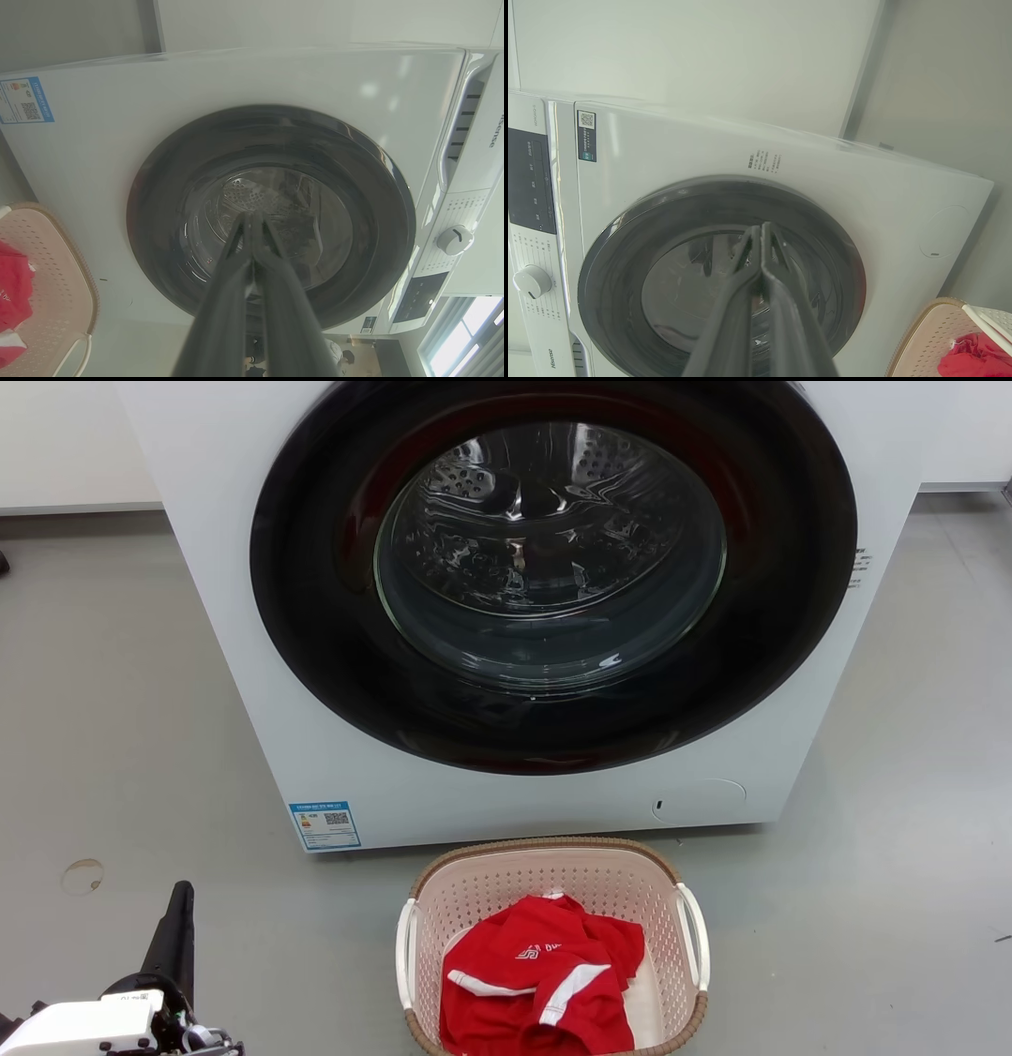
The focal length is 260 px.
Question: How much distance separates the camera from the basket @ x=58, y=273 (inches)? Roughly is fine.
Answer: The camera is 18in from the basket @ x=58, y=273.

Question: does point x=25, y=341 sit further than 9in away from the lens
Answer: yep

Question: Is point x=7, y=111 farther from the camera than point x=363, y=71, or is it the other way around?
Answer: Point x=7, y=111 is further.

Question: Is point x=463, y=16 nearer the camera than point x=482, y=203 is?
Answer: nope

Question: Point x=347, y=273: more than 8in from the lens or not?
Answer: yep

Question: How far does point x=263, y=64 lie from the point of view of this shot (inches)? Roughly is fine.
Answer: Maybe 13in.

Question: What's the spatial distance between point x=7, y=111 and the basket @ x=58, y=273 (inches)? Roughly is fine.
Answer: Around 12in.

